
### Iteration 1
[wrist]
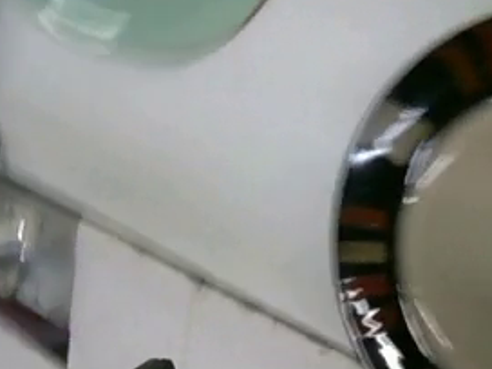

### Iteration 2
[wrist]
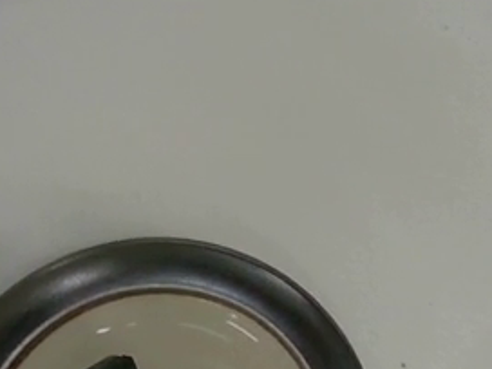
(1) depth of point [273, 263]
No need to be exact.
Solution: Point [273, 263] sits about 410 mm away.
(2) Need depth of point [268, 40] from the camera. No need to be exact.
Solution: Estimated at 460 mm.
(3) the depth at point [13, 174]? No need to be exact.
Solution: 420 mm.
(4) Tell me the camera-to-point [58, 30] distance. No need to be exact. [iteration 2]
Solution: It's 453 mm away.
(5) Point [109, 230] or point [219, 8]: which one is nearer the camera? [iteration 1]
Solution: It's point [219, 8].
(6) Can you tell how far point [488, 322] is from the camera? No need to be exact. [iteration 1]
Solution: About 328 mm from the camera.
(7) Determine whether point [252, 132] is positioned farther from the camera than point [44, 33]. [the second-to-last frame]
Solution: No
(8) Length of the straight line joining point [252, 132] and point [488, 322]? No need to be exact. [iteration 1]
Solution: I'd say 182 mm.
